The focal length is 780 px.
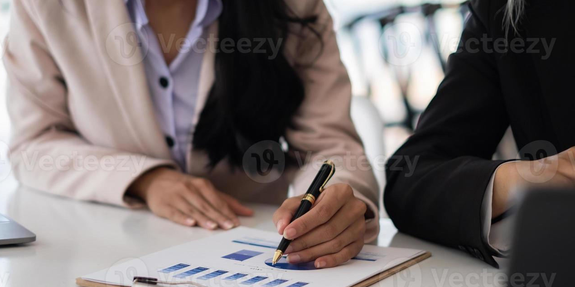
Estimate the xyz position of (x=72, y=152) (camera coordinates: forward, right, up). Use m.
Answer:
(1.46, -0.41, -0.02)

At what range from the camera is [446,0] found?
4714 mm

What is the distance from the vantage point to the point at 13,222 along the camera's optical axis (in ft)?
3.71

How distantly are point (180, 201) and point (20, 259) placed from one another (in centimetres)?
33

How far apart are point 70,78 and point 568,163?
3.03 ft

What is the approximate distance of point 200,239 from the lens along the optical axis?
3.68ft

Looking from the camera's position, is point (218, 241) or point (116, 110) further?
point (116, 110)

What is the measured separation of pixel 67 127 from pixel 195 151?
284mm

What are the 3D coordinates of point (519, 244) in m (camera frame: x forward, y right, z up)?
(0.47, 0.13, -0.06)

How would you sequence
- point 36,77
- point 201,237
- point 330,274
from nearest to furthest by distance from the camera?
point 330,274, point 201,237, point 36,77

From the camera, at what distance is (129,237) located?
1.15m

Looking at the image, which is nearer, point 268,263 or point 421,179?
point 268,263

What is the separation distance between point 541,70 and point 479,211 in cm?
32

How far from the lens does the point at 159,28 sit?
62.1 inches

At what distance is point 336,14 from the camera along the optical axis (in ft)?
13.1

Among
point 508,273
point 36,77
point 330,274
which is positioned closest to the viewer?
point 508,273

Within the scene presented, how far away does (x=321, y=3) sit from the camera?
5.37 ft

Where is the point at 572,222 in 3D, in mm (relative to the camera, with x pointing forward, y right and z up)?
(462, 163, -45)

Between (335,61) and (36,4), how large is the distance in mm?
590

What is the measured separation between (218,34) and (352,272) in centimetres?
72

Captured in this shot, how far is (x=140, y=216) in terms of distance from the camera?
130 cm

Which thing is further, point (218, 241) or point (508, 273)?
point (218, 241)

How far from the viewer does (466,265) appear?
107 centimetres
